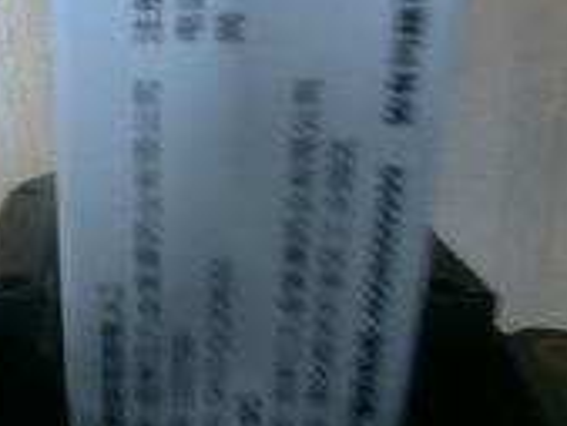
Operator: the depth at the point at (451, 337)? Give it in m.
Robot: 0.081 m
Operator: How far is the box located at (263, 135) away from the point at (122, 145)? Give it in m.
Robot: 0.012 m
Operator: How far is the point at (5, 105) from me, looking through this camera? Give it in m.
Robot: 0.136 m
Operator: Tell me how far into the scene the box located at (263, 135) sits, measured from the camera. Give it in m.
Robot: 0.062 m
